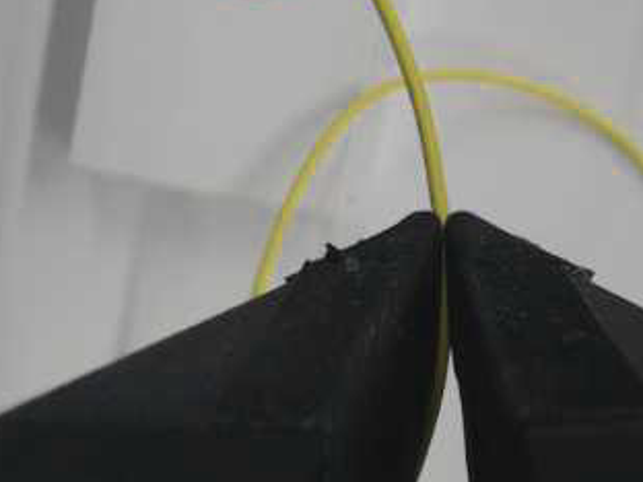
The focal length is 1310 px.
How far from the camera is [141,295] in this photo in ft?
0.936

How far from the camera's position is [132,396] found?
82mm

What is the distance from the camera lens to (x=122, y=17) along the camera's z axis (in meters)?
0.259

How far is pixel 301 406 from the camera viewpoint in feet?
0.260

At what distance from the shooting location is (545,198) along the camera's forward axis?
0.921 ft

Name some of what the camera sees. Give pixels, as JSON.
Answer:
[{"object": "solder", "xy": [384, 3]}]

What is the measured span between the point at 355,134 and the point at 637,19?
0.067 meters

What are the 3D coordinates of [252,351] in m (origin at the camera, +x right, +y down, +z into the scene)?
(-0.005, 0.008, 0.093)

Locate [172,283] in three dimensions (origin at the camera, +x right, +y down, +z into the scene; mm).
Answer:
(-32, 9, 285)

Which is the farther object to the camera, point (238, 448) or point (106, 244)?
point (106, 244)

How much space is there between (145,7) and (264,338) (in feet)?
0.569

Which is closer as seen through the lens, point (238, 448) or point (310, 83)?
point (238, 448)

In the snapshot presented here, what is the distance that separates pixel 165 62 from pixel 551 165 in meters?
0.084

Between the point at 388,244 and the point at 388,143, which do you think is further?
the point at 388,143

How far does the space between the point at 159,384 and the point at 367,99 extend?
18.1cm

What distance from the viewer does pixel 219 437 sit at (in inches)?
2.93

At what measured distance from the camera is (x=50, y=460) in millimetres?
74

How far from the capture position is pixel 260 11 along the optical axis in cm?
25.7
